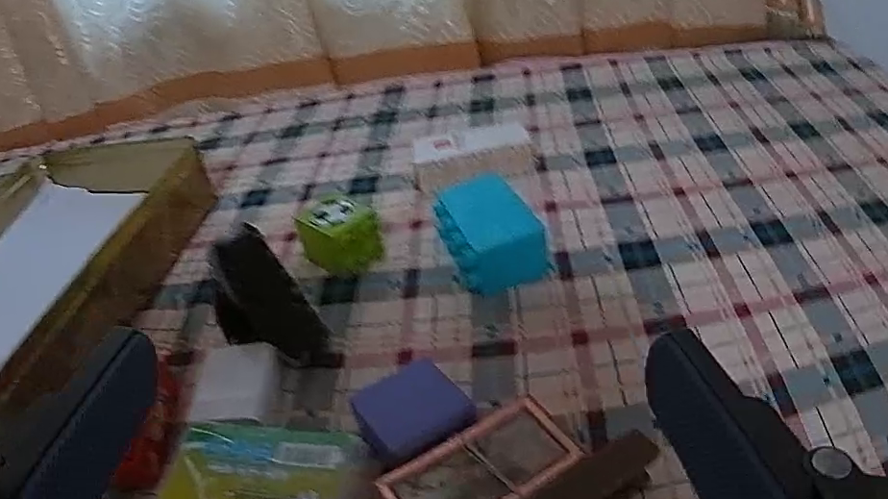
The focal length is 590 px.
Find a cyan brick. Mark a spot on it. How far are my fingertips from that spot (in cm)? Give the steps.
Where the fingertips would meet: at (405, 324), depth ≈ 12.9 cm
Cyan brick: at (491, 232), depth ≈ 29.6 cm
Forward = object depth − fingertip depth = 29.6 − 12.9 = 16.7 cm
Right of the fingertips ≈ 4.5 cm
Down from the fingertips ≈ -0.1 cm
Straight-line distance = √(forward² + right² + down²) = √(16.7² + 4.5² + (-0.1)²) = 17.3 cm
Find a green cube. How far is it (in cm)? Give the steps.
Location: (339, 234)
Edge pixels: (325, 198), (357, 275)
Size in the image = √((357 − 325)² + (275 − 198)²) = 83 px
True size ≈ 4.9 cm
Depth = focal length × true size / size in the image = 590 × 4.9 / 83 = 34.8 cm
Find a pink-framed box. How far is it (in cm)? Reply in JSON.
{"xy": [481, 477], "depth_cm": 19.0}
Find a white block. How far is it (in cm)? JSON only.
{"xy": [234, 381], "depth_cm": 24.7}
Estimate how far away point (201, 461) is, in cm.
20.4
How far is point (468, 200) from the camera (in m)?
0.325
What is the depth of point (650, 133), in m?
0.415
